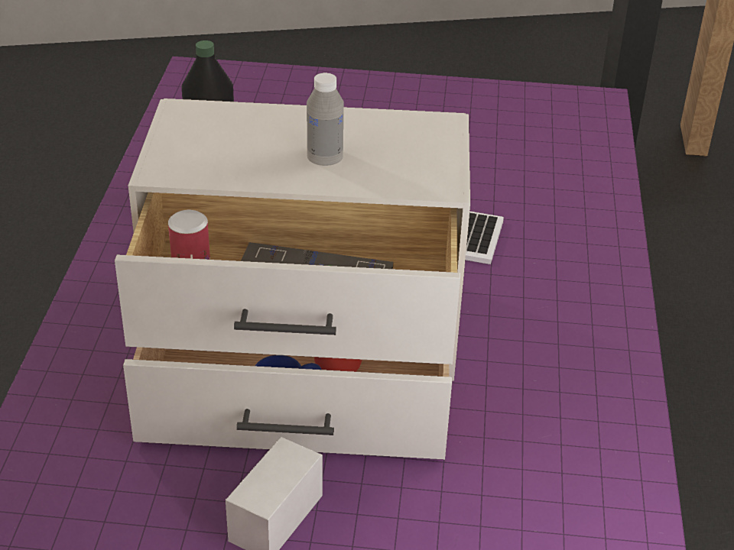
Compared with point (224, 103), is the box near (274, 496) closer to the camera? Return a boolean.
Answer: true
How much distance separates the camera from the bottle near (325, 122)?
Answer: around 1.68 m
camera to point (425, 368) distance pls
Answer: around 1.86 m
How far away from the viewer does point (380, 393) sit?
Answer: around 1.65 m
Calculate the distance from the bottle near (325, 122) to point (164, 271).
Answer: around 0.31 m
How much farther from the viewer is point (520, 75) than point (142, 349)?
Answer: around 2.20 m
